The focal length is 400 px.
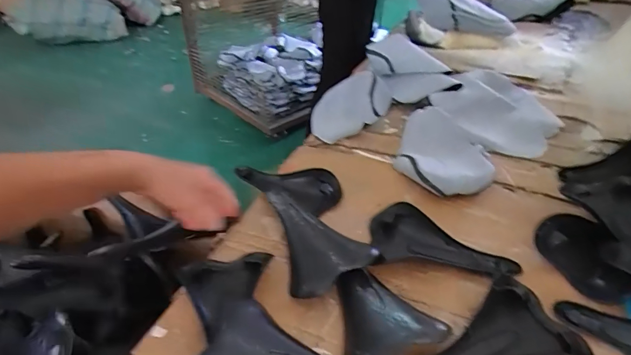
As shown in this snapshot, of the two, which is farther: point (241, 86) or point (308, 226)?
point (241, 86)

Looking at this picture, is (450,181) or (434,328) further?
(450,181)

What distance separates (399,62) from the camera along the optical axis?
107.9cm

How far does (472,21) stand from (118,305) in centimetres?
127.2

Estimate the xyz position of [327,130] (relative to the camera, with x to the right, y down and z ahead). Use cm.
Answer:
(3.3, -13.0, 109.8)

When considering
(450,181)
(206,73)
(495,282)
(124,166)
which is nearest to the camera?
(124,166)

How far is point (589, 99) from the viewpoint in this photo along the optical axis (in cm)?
105.4

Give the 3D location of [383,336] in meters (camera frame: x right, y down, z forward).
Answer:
(0.091, 0.212, 0.533)

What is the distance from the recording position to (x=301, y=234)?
685 mm

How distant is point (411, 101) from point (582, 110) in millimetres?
423

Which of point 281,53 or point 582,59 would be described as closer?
point 582,59

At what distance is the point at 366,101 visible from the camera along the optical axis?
1093 millimetres

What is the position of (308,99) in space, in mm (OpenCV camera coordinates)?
(-37, -432, 2213)

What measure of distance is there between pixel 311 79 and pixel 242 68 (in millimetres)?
378

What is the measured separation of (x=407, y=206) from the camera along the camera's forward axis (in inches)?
29.79

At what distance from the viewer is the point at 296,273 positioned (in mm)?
631

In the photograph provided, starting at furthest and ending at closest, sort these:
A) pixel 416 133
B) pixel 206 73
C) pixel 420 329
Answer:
pixel 206 73
pixel 416 133
pixel 420 329

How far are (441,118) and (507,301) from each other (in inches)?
20.34

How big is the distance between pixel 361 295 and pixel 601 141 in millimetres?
742

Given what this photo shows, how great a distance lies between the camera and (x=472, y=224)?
2.510ft

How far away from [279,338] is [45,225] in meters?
0.929

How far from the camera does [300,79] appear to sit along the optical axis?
2.130m

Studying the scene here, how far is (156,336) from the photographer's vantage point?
0.595 metres
